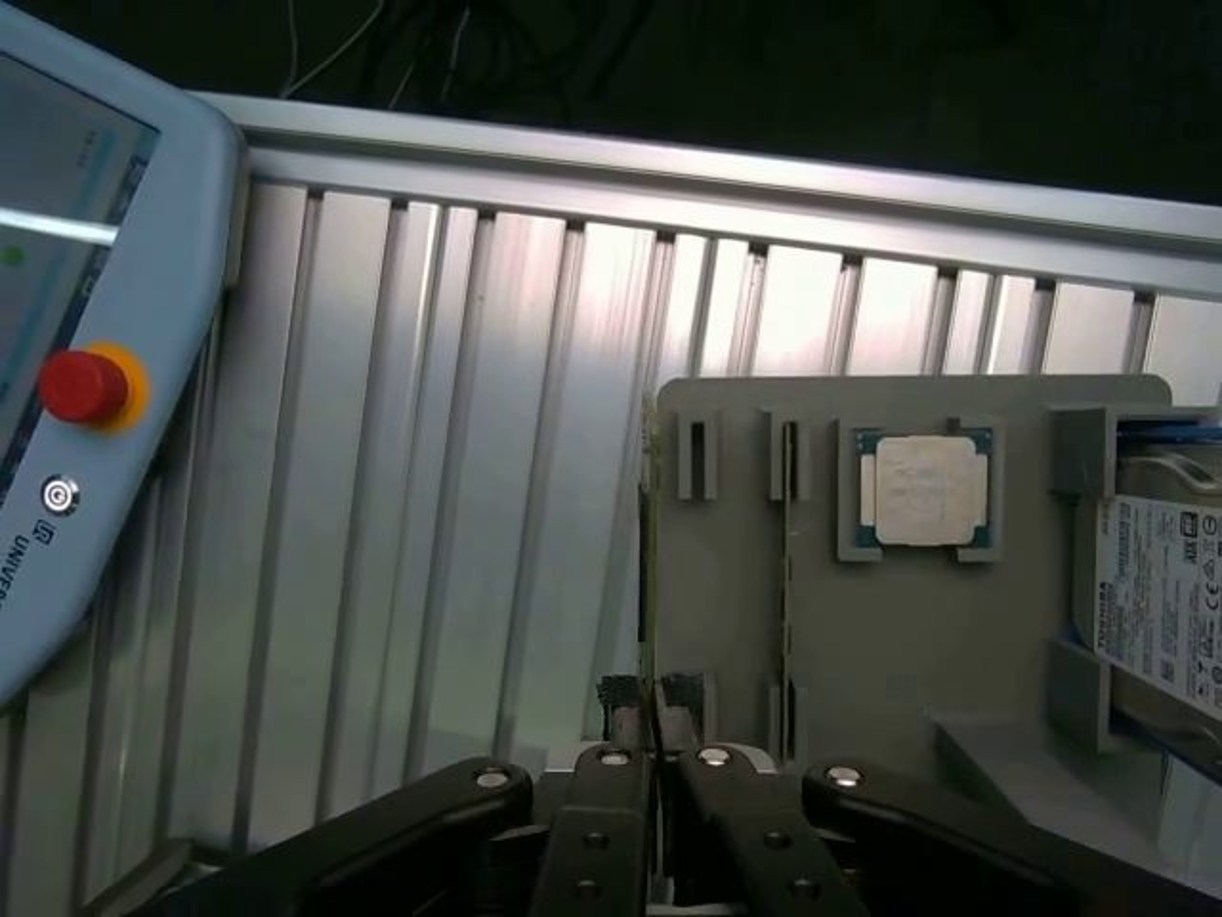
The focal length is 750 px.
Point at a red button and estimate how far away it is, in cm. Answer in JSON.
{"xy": [83, 386], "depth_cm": 29.0}
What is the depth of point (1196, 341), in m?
0.306
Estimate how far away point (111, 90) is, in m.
0.307
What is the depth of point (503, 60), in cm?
114.4
